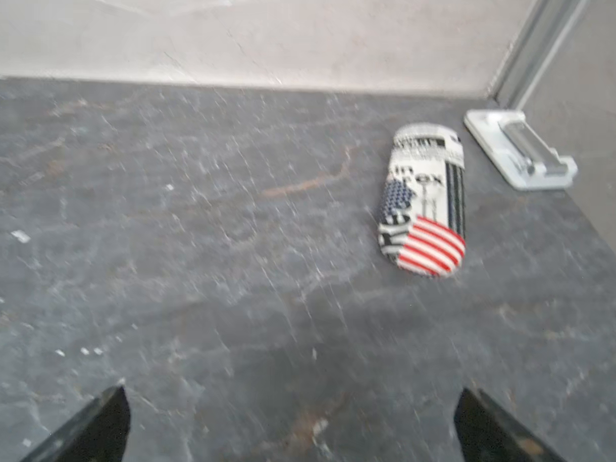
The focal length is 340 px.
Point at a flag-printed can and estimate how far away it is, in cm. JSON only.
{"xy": [421, 212], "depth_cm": 24.2}
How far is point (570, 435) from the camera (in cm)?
19.2
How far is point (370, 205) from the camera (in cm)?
28.9
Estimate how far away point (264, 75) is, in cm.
40.4
